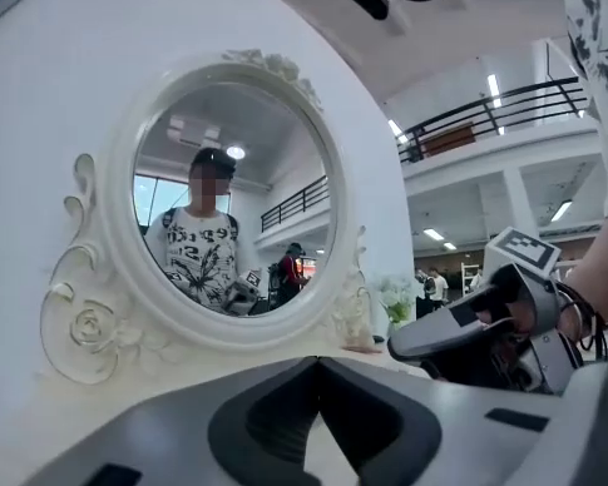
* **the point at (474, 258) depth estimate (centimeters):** 401
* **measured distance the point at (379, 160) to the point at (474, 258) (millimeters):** 5385
